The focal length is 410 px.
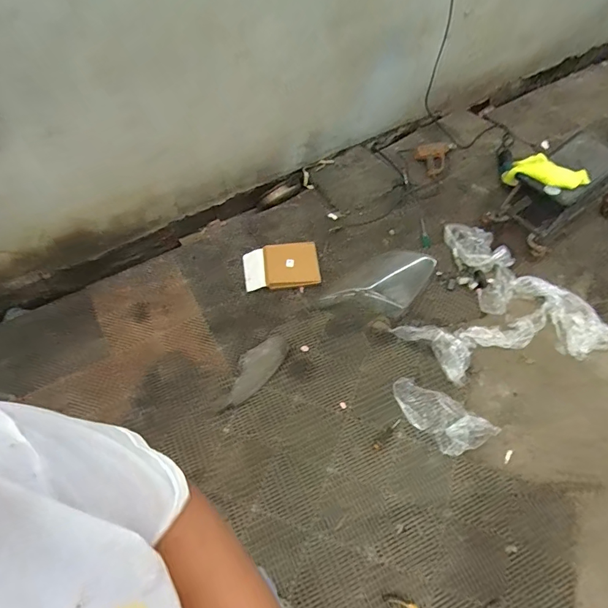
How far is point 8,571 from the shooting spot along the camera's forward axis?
0.185 metres

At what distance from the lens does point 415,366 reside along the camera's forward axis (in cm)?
162.7

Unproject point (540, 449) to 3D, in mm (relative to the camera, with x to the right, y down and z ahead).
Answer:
(847, 522, 1474)

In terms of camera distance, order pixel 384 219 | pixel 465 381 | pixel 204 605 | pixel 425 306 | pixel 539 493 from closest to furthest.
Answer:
pixel 204 605, pixel 539 493, pixel 465 381, pixel 425 306, pixel 384 219

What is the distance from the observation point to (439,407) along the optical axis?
4.999 ft

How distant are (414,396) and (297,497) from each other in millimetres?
557

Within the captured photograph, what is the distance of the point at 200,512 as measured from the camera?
366 mm

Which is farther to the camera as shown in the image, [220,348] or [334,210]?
[334,210]

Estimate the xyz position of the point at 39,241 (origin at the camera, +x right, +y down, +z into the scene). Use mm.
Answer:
(-1127, -265, 1753)

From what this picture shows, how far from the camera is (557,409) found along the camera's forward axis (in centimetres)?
155.4

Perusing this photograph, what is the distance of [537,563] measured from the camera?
1283 mm

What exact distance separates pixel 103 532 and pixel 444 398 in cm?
148.0

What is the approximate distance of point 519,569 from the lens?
1276 mm

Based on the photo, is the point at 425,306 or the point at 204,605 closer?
the point at 204,605

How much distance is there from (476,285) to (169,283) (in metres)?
1.367

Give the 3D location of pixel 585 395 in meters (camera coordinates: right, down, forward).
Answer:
(1.080, 0.351, 1.577)

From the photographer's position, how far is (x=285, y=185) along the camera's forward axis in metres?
2.135

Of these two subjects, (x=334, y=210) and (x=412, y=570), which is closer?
(x=412, y=570)

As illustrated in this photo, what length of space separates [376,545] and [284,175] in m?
1.752

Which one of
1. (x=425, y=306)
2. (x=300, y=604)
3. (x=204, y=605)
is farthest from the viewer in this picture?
(x=425, y=306)

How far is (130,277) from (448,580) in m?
1.669

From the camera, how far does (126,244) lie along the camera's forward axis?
78.54 inches

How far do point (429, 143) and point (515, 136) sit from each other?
1.475 feet
